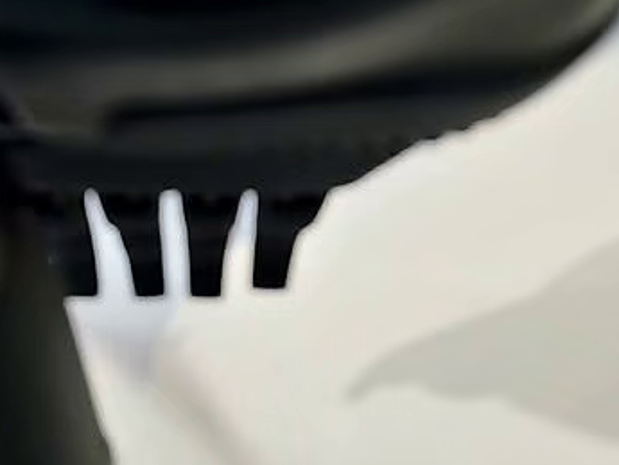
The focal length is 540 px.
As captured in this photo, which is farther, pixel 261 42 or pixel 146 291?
pixel 146 291

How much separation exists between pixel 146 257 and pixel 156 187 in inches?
1.68

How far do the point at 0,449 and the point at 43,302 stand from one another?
0.020m

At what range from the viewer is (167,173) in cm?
7.0

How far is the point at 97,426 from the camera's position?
0.260 ft

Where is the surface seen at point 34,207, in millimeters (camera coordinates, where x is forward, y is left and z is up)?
(67, 36, 4)

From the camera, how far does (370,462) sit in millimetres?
250

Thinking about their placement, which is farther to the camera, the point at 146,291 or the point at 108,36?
the point at 146,291

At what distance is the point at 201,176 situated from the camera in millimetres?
72

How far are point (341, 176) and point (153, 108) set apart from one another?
3.0cm

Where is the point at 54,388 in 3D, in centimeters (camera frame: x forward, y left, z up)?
(6.8, 3.5, -2.1)

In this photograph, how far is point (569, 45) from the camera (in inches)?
2.68

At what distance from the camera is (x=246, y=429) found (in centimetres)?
34.6

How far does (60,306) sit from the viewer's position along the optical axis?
0.072 m

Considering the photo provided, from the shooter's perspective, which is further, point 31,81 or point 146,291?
point 146,291

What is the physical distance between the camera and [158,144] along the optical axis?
0.064m

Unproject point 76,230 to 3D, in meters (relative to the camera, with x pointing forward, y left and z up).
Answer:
(0.096, 0.043, 0.001)

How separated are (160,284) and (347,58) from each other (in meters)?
0.077

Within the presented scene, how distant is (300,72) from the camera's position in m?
0.059

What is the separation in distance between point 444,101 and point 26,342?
0.058m
